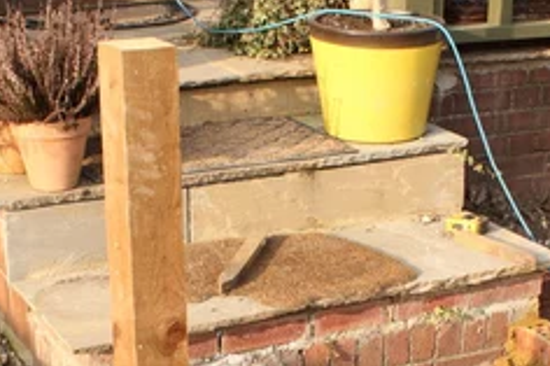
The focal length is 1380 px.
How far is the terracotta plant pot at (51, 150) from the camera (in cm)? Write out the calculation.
Edges: (11, 131), (91, 131)
Actual span ≈ 25.6 cm
Span in the image = 91 - 11 = 80 px
Depth = focal length * actual span / span in the image = 1380 * 25.6 / 80 = 441.6 cm
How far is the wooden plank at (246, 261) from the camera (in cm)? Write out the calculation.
Edges: (263, 234), (219, 293)
Actual span ≈ 23.8 cm
Span in the image = sqrt((263 - 219)^2 + (293 - 234)^2) = 74 px
Depth = focal length * actual span / span in the image = 1380 * 23.8 / 74 = 443.8 cm
